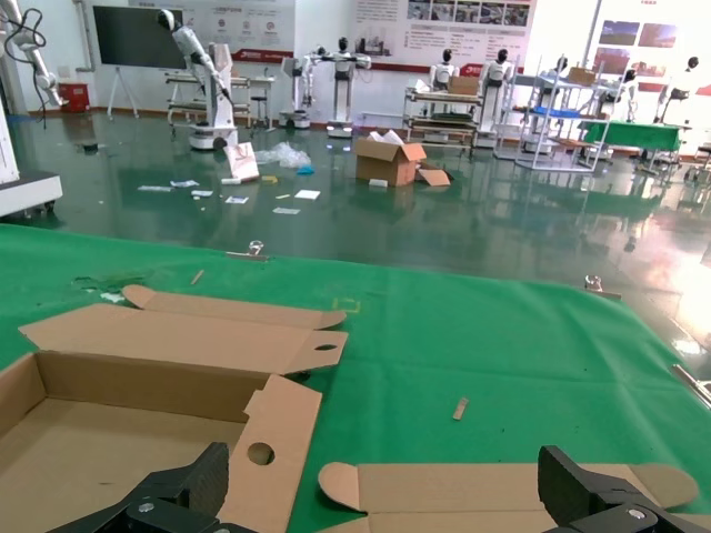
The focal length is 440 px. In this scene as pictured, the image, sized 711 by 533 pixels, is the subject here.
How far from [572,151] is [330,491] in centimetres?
594.1

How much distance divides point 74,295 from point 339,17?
5.713 meters

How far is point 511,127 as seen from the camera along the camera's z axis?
549.3 centimetres

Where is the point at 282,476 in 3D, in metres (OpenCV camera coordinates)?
(-0.052, 0.145, 0.302)

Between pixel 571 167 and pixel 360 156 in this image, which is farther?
pixel 571 167

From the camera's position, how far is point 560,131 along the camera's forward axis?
5060 millimetres

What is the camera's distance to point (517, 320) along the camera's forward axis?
61.1cm

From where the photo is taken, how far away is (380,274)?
723 millimetres

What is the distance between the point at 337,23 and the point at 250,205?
329.6 cm

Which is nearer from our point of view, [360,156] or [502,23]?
[360,156]

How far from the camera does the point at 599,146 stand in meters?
4.764

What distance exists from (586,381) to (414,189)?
3693mm

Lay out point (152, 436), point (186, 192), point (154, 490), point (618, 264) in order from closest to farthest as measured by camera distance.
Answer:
1. point (154, 490)
2. point (152, 436)
3. point (618, 264)
4. point (186, 192)

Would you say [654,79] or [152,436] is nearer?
[152,436]

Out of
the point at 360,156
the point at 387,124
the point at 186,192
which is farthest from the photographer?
the point at 387,124

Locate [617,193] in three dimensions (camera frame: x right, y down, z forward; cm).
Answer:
(256.0, -74.7, 426.3)

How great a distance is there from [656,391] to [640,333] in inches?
5.06

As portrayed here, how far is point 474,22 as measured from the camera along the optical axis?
5271 millimetres

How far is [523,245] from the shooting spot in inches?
118.75

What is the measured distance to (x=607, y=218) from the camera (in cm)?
358.8

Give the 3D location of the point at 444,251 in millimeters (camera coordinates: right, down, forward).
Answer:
(567, -116, 2845)

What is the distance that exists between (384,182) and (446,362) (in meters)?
3.709

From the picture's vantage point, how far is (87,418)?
39.7 cm
